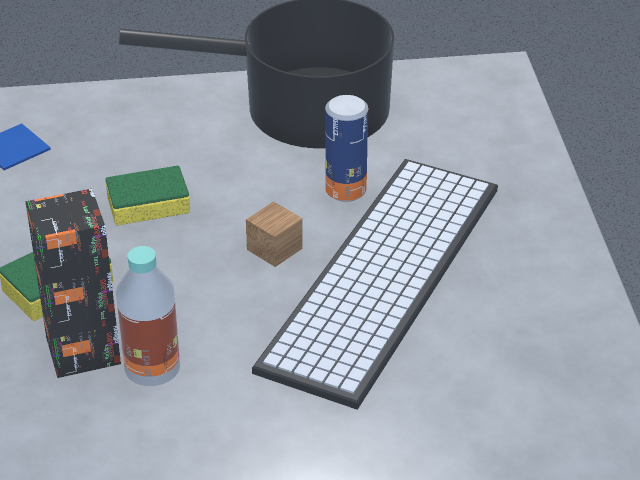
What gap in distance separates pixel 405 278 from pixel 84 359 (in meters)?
0.391

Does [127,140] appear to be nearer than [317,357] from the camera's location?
No

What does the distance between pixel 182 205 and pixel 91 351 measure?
29.3 cm

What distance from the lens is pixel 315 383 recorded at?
1.725 m

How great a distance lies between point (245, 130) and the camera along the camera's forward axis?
2.120 metres

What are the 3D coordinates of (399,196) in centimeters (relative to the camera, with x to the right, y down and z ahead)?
(10.1, -5.5, 198.4)

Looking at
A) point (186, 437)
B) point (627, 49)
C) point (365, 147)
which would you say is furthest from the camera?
point (627, 49)

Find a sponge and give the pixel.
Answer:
(147, 195)

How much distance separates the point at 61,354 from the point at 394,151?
0.576m

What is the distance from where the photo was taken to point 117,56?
3.668 m

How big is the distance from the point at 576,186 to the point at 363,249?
1.035 feet

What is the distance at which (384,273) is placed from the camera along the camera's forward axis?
6.115 ft

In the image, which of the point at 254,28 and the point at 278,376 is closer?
the point at 278,376

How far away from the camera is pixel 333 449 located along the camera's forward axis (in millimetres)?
1668

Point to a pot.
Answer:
(301, 51)

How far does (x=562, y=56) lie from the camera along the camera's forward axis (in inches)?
144.37

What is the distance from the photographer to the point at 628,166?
3335mm

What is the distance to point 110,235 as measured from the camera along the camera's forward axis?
1946 millimetres

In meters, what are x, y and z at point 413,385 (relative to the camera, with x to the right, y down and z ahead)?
(0.104, 0.162, 1.742)
